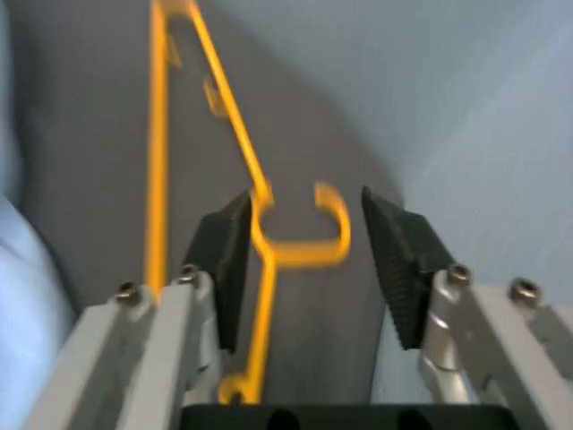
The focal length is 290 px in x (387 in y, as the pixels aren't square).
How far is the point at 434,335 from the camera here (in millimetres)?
88

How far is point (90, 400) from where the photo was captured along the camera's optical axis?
63 mm

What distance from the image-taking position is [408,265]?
0.302 feet

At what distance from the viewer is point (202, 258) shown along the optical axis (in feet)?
0.310

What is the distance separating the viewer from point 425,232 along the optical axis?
102 millimetres

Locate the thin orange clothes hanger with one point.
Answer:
(305, 253)

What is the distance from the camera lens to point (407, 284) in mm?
94

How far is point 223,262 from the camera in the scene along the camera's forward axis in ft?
0.302

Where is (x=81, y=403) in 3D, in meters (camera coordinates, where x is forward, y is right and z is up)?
(0.060, -0.042, -0.029)

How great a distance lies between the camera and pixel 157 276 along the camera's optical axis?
22.3 cm

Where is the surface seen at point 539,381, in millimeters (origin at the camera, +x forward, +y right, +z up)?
(58, 51, -25)
